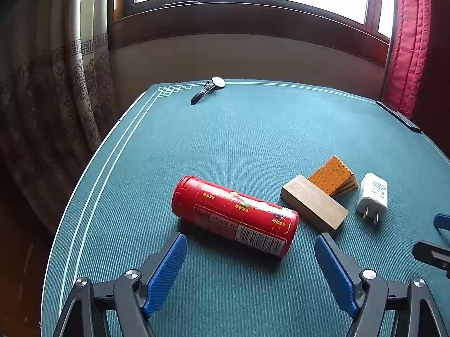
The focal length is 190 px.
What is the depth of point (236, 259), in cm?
13.0
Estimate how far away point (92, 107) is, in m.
0.44
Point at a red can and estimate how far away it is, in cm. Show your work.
Pixel: (264, 226)
Edges: (225, 237), (240, 194)
Apparent span = √((240 - 225)² + (237 - 194)²) = 46 px
True span ≈ 3.1 cm
Distance from the camera = focal length · true span / apparent span = 190 · 3.1 / 46 = 12.8 cm
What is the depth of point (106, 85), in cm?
46.8
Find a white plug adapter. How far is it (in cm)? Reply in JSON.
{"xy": [372, 200], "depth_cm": 14.9}
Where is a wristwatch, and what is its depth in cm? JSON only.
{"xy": [217, 83], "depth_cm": 36.3}
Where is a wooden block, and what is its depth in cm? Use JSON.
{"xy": [315, 206], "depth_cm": 15.1}
